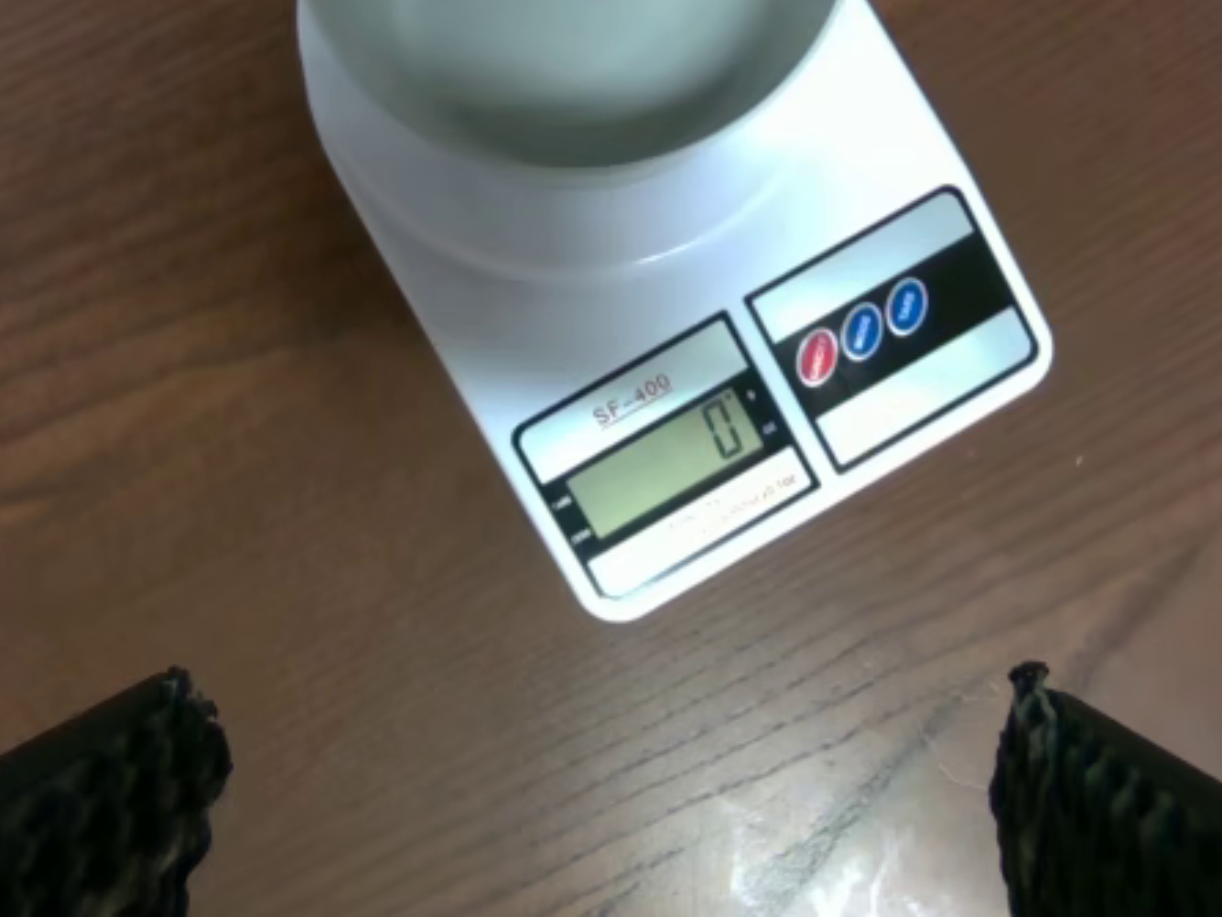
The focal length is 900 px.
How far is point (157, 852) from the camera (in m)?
0.092
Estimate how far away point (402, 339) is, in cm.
26.3
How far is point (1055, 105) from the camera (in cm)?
27.0
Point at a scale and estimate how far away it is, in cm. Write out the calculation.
Position in the image: (734, 317)
Opposite edges: (426, 334), (902, 66)
Span in the image = √((902 - 426)² + (334 - 66)²) = 546 px
Physical span ≈ 15.1 cm
Distance = focal length × physical span / span in the image = 900 × 15.1 / 546 = 24.9 cm
